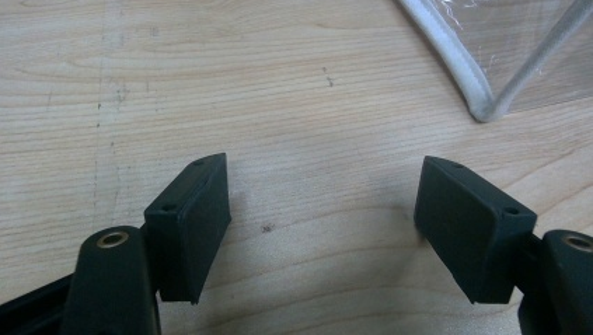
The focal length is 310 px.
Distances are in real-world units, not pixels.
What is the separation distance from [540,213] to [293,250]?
3.48 inches

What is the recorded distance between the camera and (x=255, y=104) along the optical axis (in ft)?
0.42

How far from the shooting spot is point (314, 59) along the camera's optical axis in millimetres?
142

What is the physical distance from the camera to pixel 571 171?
4.54 inches

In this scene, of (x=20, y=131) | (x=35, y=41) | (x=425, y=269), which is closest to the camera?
(x=425, y=269)

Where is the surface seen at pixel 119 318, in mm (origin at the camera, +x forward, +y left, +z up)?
(43, 25, -22)

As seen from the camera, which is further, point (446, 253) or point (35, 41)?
point (35, 41)

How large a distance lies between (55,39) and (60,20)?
0.047ft

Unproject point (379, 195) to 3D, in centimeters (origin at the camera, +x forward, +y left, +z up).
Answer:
(11.1, -3.0, -1.0)

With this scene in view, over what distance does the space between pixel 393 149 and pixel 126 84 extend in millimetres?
118

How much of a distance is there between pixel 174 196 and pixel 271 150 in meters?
0.06

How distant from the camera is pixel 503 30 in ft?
0.50

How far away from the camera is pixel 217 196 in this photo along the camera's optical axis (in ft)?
0.27

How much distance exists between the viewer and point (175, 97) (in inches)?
5.17

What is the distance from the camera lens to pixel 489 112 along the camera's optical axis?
5.02 inches

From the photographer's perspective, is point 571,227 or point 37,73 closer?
point 571,227

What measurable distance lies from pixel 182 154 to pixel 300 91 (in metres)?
0.06

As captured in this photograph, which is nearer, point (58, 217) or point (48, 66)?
point (58, 217)

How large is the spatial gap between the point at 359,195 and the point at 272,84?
2.46 inches

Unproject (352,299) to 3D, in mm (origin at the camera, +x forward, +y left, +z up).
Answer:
(94, -17, -41)

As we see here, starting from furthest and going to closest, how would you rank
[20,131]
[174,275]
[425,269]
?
[20,131], [425,269], [174,275]

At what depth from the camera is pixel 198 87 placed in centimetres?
13.4

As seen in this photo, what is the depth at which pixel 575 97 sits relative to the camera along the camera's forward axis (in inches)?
5.21
